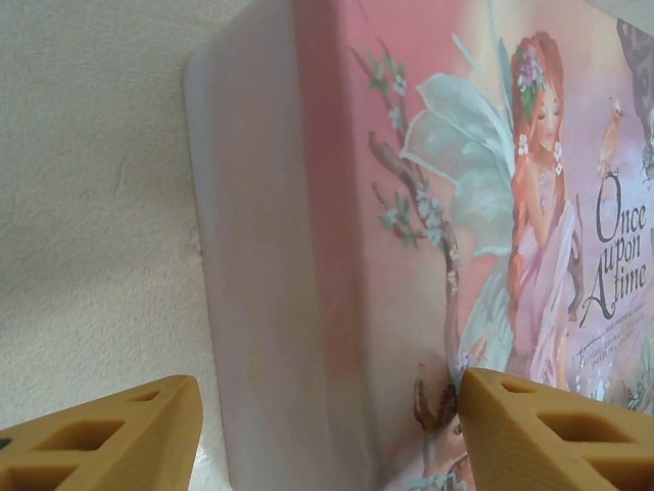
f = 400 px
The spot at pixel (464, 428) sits 91 mm from the camera.
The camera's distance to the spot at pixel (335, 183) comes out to 71 mm.
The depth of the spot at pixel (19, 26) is 106 mm.
